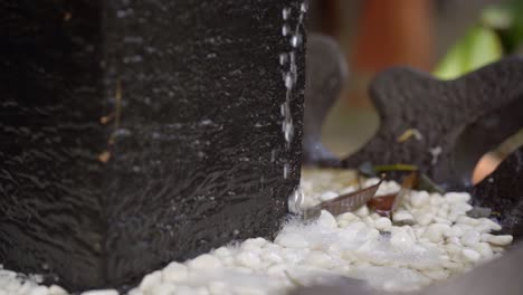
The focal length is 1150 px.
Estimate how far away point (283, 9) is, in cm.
85.2
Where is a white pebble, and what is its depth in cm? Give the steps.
Position in the image: (205, 262)
Edges: (188, 263), (220, 262)
Apparent size = sqrt((220 - 188)^2 + (263 - 262)^2) = 32 px
Actual size ≈ 2.3 cm
Depth = focal length * actual size / apparent size = 1150 * 2.3 / 32 = 82.7 cm
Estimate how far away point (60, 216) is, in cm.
79.1
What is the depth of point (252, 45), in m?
0.833
